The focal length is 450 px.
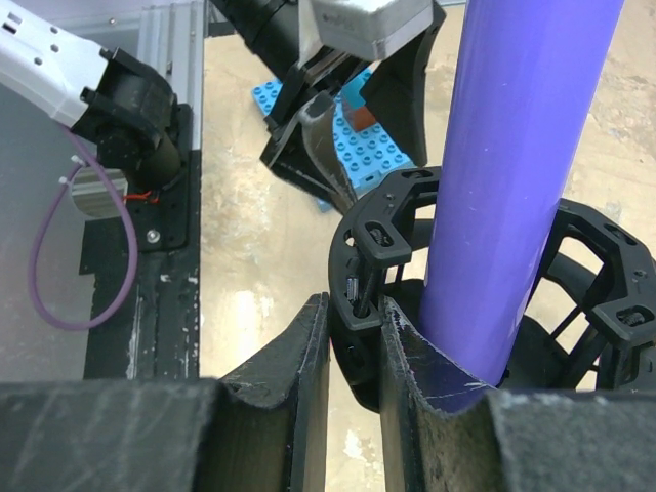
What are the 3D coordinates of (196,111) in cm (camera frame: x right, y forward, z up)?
(-16.7, 58.2, 17.2)

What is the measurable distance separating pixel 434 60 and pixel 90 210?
0.461m

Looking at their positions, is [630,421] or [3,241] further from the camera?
[3,241]

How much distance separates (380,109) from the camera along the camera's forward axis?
0.338 m

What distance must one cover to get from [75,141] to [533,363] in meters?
0.437

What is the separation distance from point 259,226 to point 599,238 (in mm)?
399

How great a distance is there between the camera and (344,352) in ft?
0.413

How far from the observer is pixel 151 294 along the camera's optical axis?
1.564ft

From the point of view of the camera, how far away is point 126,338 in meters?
0.457

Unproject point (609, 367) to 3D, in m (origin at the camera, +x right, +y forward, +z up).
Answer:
(0.079, 0.118, -0.034)

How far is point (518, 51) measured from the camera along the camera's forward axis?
0.300ft

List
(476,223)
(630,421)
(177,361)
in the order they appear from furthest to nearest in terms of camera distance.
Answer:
1. (177,361)
2. (476,223)
3. (630,421)

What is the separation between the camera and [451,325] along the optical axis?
125 mm

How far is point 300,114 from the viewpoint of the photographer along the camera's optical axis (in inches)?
9.09

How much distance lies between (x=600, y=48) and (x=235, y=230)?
44.4cm

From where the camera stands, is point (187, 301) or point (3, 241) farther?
point (3, 241)

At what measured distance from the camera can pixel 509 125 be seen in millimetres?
98

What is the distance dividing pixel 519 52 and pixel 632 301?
0.077 metres

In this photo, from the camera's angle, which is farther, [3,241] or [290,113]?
[3,241]

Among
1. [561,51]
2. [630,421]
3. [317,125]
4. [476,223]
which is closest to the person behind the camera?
[630,421]

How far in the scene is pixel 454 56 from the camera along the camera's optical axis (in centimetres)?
58.5

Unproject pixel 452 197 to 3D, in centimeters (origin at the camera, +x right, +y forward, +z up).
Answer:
(3.2, 11.4, 1.3)

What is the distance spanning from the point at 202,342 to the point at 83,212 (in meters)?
0.215
